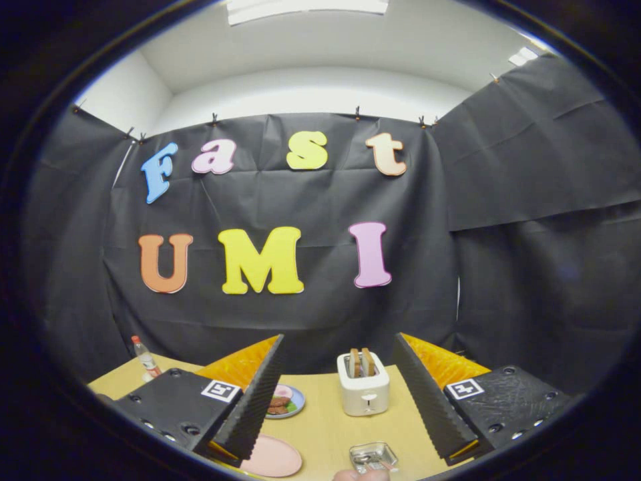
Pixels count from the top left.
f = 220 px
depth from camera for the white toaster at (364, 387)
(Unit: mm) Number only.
387
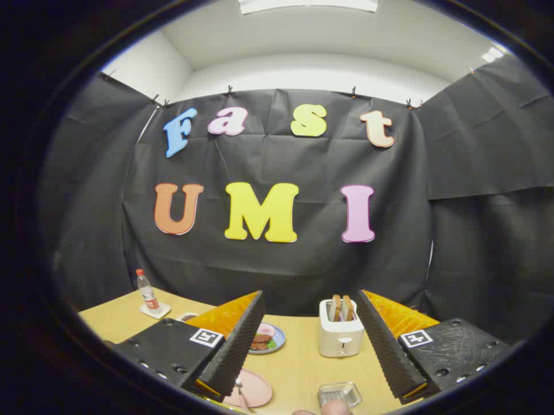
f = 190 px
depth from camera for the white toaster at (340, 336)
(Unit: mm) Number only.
346
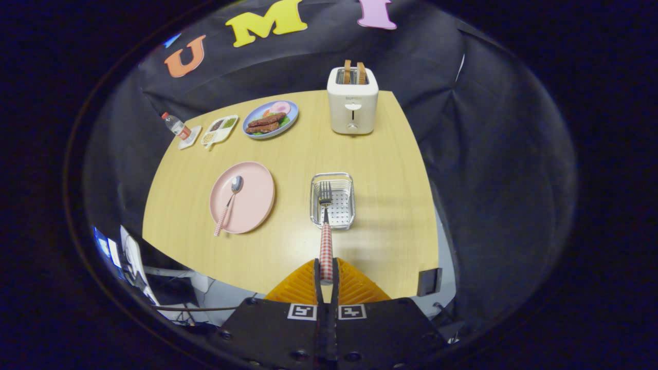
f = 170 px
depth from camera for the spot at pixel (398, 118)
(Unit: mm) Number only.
506
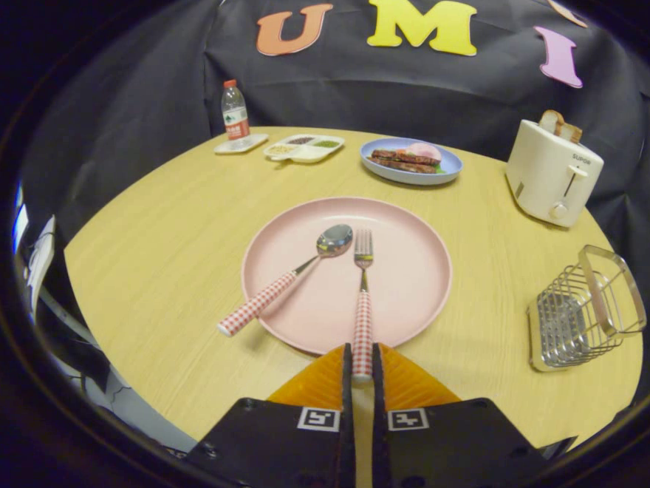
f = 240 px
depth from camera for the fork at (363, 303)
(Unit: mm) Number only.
188
